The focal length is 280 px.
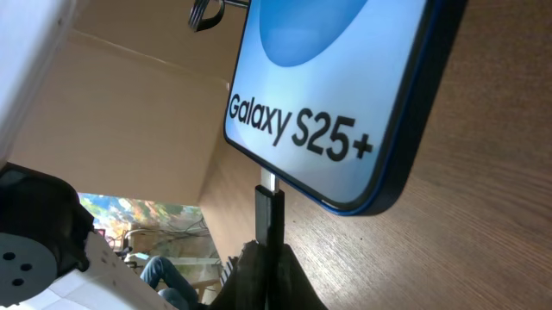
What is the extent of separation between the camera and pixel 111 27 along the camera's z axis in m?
0.636

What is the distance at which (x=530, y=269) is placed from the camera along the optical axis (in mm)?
199

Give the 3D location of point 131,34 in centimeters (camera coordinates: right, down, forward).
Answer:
(-33.6, -28.5, 65.7)

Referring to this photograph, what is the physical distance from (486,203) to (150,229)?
2541 mm

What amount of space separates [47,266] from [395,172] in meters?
0.249

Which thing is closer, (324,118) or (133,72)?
(324,118)

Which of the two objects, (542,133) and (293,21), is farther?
(542,133)

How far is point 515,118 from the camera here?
22.3 cm

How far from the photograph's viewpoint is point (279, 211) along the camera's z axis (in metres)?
0.089

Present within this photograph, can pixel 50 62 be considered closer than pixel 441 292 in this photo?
Yes

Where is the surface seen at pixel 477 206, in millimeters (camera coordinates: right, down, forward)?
(172, 44, 234)

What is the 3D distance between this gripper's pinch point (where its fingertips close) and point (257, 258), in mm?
17

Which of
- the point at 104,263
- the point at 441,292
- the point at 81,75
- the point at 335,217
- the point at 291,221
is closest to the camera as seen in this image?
the point at 441,292

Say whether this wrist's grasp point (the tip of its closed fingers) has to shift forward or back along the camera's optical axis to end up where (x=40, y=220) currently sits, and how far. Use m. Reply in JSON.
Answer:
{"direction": "forward", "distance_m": 0.118}

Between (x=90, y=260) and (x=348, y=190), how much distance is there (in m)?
0.272

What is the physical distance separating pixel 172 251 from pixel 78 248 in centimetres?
220.1

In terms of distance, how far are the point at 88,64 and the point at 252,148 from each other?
28.45 inches

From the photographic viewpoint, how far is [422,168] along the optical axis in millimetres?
281

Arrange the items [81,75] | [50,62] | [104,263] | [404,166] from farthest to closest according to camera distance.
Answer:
[81,75]
[104,263]
[50,62]
[404,166]

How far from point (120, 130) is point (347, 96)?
2.563ft

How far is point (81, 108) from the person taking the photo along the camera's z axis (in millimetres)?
672

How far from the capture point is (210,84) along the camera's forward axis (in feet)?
2.566

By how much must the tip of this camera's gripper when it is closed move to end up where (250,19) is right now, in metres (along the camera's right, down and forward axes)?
(-0.008, -0.086, 0.011)

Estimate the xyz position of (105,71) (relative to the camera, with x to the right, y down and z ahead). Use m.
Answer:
(-0.402, -0.197, 0.665)

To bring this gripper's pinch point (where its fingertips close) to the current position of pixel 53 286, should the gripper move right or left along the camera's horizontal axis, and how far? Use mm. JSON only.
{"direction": "left", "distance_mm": 173}

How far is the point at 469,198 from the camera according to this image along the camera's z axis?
240mm

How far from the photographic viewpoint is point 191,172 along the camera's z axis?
85.2cm
